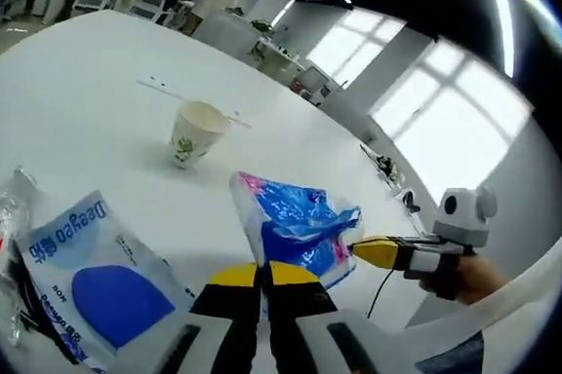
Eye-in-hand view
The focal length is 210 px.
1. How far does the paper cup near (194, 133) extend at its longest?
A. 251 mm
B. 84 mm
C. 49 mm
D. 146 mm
B.
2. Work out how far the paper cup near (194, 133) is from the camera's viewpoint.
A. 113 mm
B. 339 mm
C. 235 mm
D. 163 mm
C.
